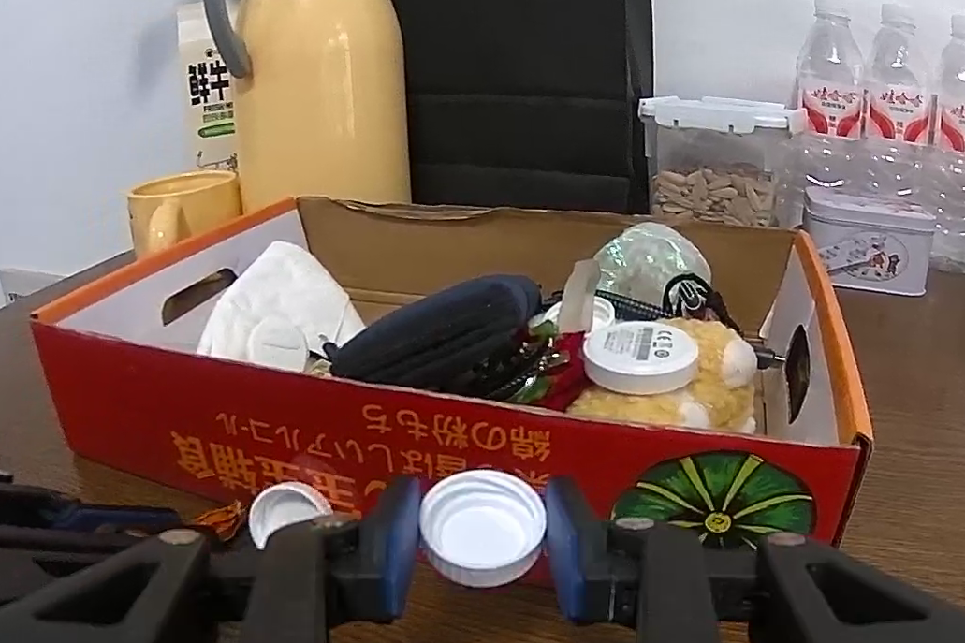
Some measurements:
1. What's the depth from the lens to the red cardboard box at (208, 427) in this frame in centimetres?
~23.8 centimetres
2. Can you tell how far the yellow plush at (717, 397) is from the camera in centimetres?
~24.2 centimetres
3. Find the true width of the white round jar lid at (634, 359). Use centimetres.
~3.8 centimetres
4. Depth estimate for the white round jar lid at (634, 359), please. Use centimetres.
~22.9 centimetres
